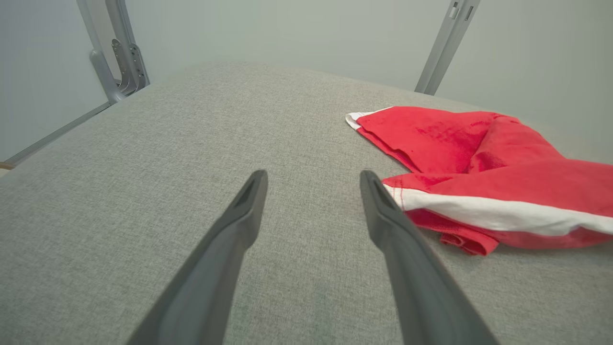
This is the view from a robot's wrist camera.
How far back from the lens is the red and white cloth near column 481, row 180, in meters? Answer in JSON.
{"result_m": 0.181}

